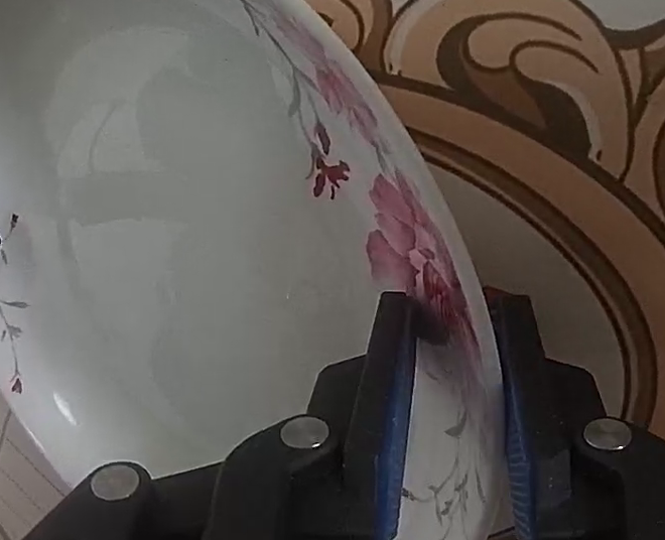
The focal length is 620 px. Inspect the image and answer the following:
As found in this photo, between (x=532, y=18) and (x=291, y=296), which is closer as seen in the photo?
(x=532, y=18)

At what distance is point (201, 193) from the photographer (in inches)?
6.81

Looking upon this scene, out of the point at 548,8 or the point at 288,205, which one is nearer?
the point at 548,8

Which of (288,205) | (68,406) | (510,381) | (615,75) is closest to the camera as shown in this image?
(510,381)

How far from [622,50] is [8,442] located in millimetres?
415

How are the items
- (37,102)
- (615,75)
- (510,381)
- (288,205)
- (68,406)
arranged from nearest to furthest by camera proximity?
1. (510,381)
2. (615,75)
3. (288,205)
4. (37,102)
5. (68,406)

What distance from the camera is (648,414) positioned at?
5.51 inches

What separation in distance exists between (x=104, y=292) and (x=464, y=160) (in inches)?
5.26

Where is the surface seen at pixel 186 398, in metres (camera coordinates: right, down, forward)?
(-0.050, 0.044, 0.204)

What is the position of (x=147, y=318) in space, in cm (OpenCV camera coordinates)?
(-6.2, 1.8, 20.1)

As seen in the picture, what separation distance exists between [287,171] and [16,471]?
1.183ft

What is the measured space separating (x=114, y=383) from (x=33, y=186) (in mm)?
73

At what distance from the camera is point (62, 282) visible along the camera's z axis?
8.41 inches

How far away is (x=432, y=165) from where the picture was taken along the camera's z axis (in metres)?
0.143

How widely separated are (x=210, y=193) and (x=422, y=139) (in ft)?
0.209

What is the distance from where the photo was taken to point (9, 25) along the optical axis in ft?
0.525

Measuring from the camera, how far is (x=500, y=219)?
140 millimetres

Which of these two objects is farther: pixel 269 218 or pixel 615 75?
pixel 269 218

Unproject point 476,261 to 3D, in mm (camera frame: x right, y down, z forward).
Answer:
(34, -2, 147)

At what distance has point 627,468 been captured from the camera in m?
0.069

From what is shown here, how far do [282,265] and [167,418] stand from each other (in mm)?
82

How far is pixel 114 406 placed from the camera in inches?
8.30

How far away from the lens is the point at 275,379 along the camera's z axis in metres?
0.182
